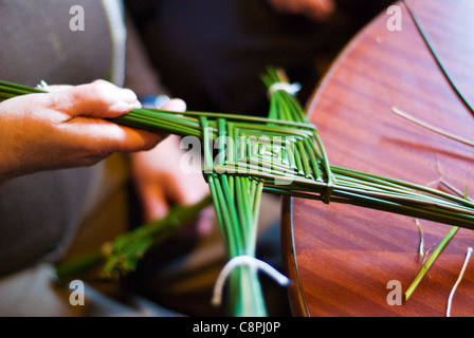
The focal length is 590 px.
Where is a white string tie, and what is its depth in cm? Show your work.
Pixel: (251, 265)
Edges: (216, 281), (273, 267)
Size in the image = sqrt((273 - 216)**2 + (281 - 267)**2) = 59 px
True size ~ 4.5 cm
Distance from the camera = focal length * true size / size in the image = 590 * 4.5 / 59 = 45.0 cm
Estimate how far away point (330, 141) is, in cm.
58.8
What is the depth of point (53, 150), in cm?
53.7
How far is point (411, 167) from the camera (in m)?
0.572
